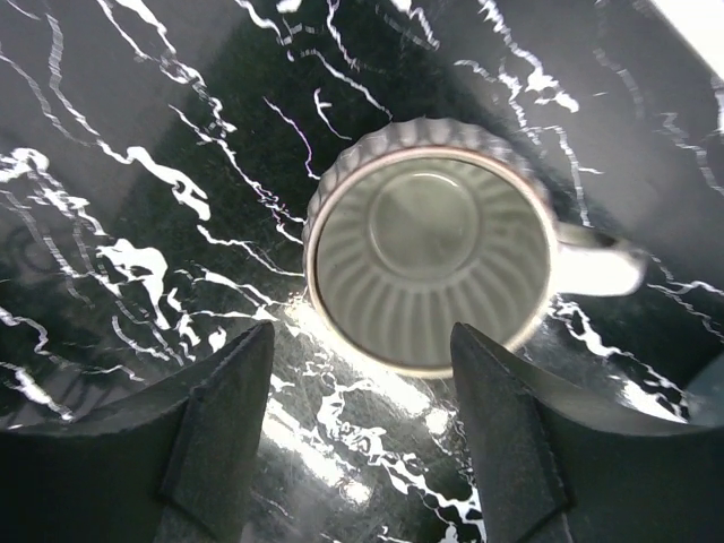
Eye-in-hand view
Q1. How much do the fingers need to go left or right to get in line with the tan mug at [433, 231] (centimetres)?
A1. right: 4 cm

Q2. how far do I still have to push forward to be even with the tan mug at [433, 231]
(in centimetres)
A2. 8 cm

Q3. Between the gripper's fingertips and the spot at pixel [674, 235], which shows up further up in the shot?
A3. the spot at pixel [674, 235]

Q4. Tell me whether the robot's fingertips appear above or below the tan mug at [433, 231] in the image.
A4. below

